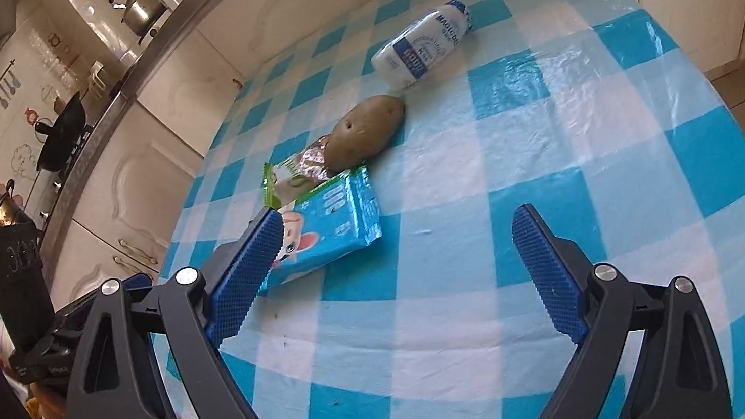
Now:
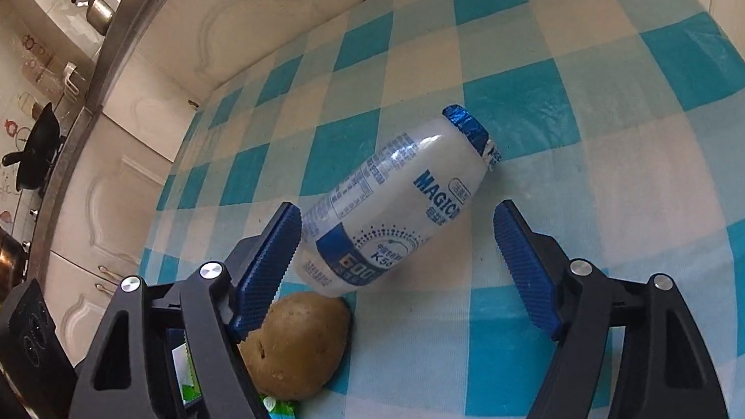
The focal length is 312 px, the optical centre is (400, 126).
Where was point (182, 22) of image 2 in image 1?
[246, 5]
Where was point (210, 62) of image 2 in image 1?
[262, 41]
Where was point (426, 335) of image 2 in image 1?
[447, 98]
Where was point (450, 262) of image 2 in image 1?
[455, 69]
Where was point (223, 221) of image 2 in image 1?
[293, 115]
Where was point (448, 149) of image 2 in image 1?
[449, 10]
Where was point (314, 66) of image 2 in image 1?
[358, 27]
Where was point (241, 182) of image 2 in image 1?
[308, 92]
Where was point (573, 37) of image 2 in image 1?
out of view
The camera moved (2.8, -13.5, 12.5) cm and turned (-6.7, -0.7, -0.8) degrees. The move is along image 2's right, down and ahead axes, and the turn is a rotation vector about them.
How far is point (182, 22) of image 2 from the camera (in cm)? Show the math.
Same point in image 1: (246, 5)
Lens distortion: too large to triangulate
Depth by eye ≈ 33.4 cm
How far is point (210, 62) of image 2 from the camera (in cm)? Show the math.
Same point in image 1: (262, 41)
Lens distortion: too large to triangulate
Depth by eye ≈ 40.1 cm
